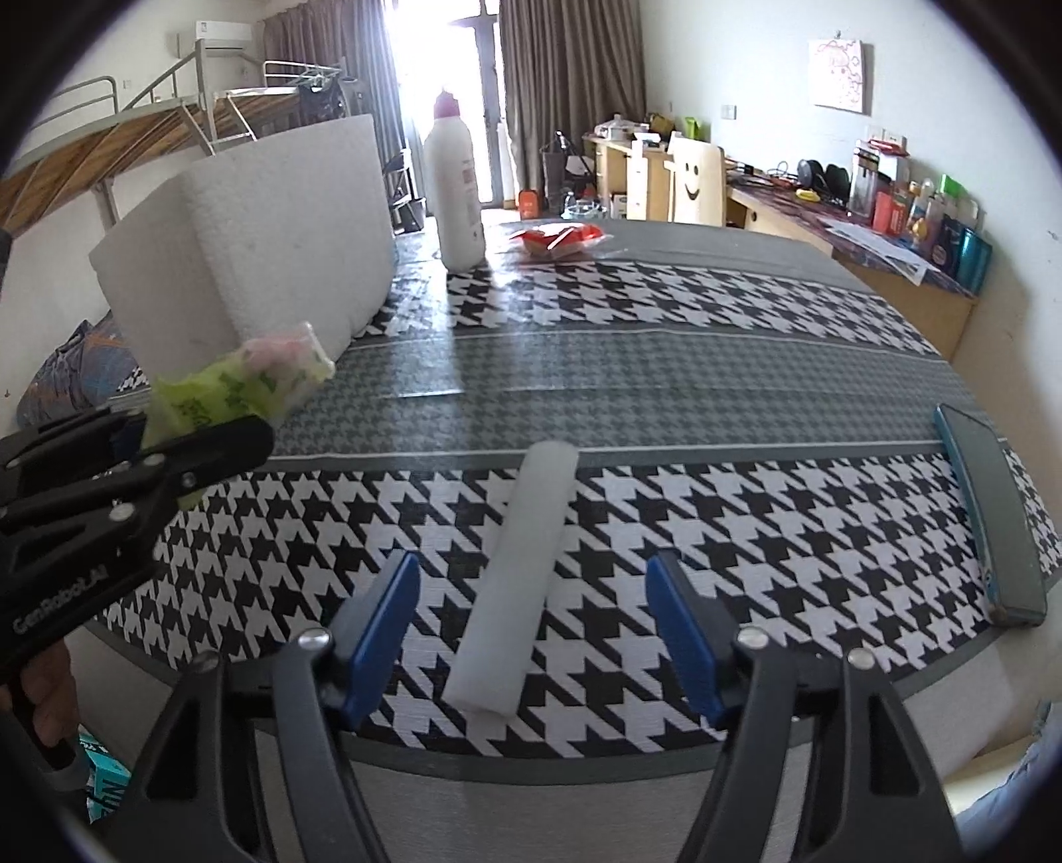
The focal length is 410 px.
Query: How far does the white foam roll lie from the point of view of this shot, in m?
Result: The camera is 0.131 m from the white foam roll.
Query: How wide is the white foam roll where the fingers would close on it, in m?
Result: Roughly 0.023 m.
